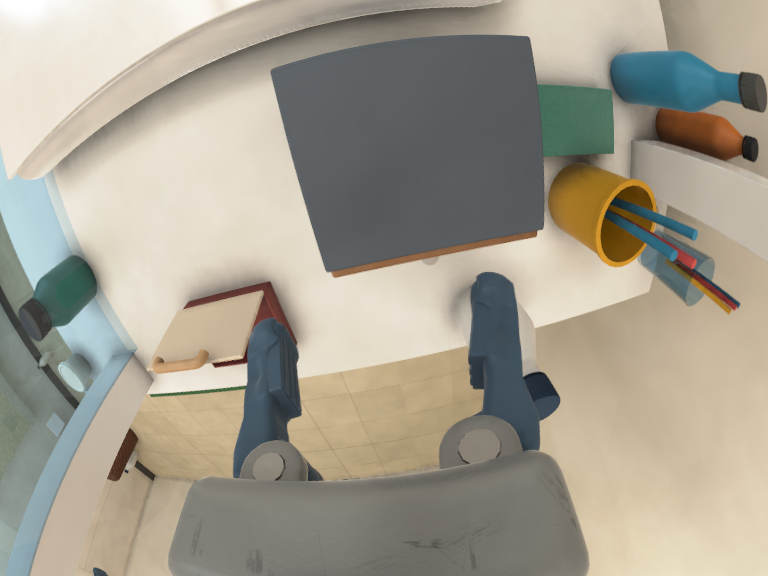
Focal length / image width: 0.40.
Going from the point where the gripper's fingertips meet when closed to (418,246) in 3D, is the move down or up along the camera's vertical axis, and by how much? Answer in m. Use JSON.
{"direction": "up", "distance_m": 0.036}

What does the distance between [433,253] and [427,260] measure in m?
0.042

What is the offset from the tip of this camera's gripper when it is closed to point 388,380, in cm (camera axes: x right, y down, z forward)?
(2.7, 50.3, 155.1)

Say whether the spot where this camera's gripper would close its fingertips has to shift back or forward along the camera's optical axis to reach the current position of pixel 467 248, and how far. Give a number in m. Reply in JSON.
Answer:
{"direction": "forward", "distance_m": 0.063}

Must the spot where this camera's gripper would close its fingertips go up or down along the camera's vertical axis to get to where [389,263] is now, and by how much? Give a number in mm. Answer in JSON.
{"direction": "up", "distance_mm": 27}

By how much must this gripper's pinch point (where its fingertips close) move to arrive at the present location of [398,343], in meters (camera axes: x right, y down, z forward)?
(0.022, 0.065, 0.300)

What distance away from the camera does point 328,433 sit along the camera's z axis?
191.2 centimetres

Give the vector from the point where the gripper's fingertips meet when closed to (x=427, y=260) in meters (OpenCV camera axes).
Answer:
(0.035, -0.032, 0.105)

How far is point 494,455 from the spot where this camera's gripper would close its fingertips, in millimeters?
76

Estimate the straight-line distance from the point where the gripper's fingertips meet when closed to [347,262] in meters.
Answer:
0.065

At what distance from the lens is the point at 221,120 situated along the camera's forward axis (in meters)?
0.257

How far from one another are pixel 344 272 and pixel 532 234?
123 millimetres

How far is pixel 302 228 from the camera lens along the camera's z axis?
32.8 cm

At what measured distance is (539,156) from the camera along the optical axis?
153 millimetres

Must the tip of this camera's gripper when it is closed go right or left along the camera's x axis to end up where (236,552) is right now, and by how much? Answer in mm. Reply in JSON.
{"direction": "left", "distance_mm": 22}

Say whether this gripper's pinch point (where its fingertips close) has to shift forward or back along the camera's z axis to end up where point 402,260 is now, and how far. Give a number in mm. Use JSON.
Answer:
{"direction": "forward", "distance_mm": 64}

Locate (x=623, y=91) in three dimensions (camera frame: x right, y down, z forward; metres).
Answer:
(0.289, -0.237, 0.240)

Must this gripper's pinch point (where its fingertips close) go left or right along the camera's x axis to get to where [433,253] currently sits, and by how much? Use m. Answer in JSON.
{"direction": "right", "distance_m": 0.032}

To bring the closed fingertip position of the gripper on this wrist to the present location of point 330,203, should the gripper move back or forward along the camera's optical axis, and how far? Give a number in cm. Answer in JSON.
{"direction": "forward", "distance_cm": 3.7}

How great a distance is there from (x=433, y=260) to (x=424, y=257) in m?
0.043
